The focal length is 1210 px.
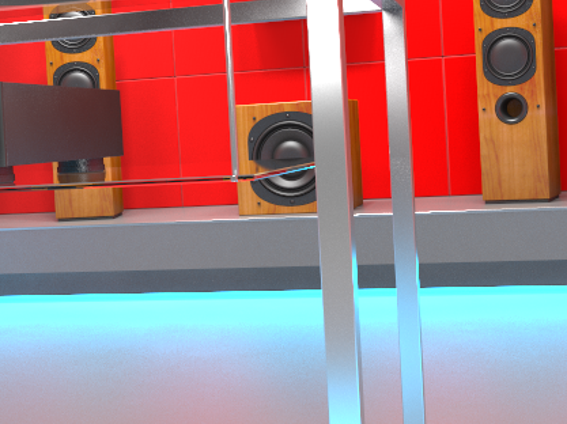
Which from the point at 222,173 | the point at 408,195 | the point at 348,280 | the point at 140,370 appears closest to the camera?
the point at 348,280

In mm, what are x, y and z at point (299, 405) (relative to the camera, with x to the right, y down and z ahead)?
(29, 363, 2283)

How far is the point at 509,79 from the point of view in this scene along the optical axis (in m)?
3.83

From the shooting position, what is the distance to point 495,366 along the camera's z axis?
258cm

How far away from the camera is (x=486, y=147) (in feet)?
12.7

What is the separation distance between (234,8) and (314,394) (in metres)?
1.09

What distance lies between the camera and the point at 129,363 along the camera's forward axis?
9.11ft

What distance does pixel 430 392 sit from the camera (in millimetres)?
2359

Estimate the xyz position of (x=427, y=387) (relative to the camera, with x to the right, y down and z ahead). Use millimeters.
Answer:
(277, 342, 2398)

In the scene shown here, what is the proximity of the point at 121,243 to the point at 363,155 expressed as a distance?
1.07 meters

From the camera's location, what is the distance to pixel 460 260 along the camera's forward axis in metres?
3.64

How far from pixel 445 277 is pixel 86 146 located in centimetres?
270

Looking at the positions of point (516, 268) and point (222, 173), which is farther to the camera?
point (516, 268)

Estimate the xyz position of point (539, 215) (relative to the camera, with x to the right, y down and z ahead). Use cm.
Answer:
(73, 1, 359)

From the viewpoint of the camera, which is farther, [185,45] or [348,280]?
[185,45]

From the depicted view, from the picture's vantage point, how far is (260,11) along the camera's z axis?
1472 millimetres

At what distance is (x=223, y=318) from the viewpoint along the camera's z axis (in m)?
3.40

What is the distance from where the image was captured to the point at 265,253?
3753mm

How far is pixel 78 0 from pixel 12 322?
222cm

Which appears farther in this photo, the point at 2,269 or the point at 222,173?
the point at 2,269

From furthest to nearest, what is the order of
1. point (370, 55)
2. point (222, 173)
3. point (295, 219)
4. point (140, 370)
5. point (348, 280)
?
point (370, 55), point (295, 219), point (140, 370), point (222, 173), point (348, 280)

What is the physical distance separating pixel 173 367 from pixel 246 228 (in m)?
1.10

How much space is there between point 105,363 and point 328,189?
1939 millimetres
